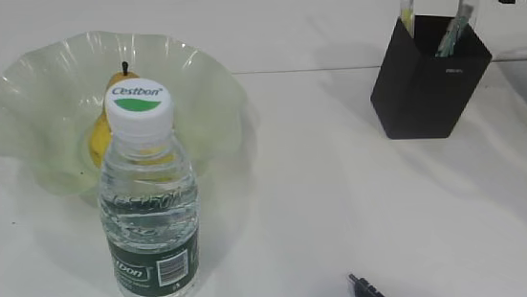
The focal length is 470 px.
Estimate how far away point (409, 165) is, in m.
0.490
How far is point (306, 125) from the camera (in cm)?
51.0
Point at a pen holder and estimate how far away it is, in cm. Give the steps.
Pixel: (423, 91)
Opposite edges: (382, 65), (470, 95)
Apparent size = sqrt((470 - 382)**2 + (95 - 65)**2) = 93 px
Physical size ~ 9.5 cm
Depth = focal length * physical size / apparent size = 470 * 9.5 / 93 = 48.0 cm
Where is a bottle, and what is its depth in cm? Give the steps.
Pixel: (148, 195)
Opposite edges: (98, 194), (197, 194)
Apparent size = 197 - 98 = 99 px
Physical size ~ 5.4 cm
Depth = focal length * physical size / apparent size = 470 * 5.4 / 99 = 25.6 cm
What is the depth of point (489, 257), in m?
0.425
